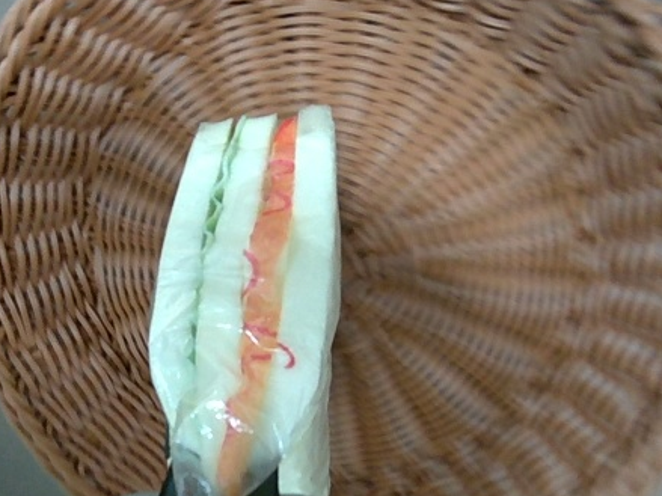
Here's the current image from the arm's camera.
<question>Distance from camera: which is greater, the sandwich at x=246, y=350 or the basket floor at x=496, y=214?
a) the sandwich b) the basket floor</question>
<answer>b</answer>
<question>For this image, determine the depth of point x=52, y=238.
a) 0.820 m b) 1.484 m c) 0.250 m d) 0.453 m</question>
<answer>c</answer>
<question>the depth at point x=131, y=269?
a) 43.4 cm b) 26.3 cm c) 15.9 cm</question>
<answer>b</answer>
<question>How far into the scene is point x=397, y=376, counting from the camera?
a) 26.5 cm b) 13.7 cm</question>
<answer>a</answer>
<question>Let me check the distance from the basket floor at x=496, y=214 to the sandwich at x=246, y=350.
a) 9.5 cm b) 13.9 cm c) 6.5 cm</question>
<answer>b</answer>
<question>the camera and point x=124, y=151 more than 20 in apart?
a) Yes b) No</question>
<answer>b</answer>
